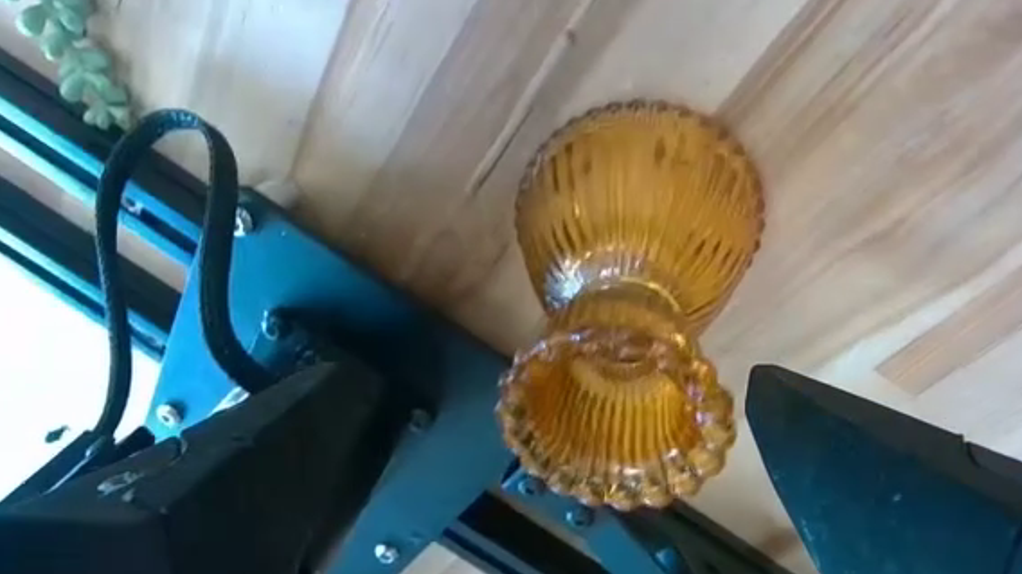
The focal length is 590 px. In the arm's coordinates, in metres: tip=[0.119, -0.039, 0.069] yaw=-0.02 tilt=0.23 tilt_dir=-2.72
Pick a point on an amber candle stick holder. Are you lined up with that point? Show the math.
Amber candle stick holder: pixel (639, 197)
Spot straight below the gripper: (544, 396)
Offset right in the image ≈ 0.015 m
Offset up in the image ≈ 0.025 m
Image right, in the arm's axes = (cos(yaw), sin(yaw)) = (cos(-0.02), sin(-0.02)) = (1.000, -0.020)
Image up, in the arm's axes = (-sin(yaw), cos(yaw)) = (0.020, 1.000)
Move = offset right × image right + offset up × image up = 0.015 × (1.000, -0.020) + 0.025 × (0.020, 1.000) = (0.015, 0.025) m
Goal = tip + move = (0.119, -0.039) + (0.015, 0.025) = (0.134, -0.014) m
Length of the move = √(0.015² + 0.025²) = 0.029 m
Lined up (within 0.02 m)? 0.029 ≥ 0.02, so no
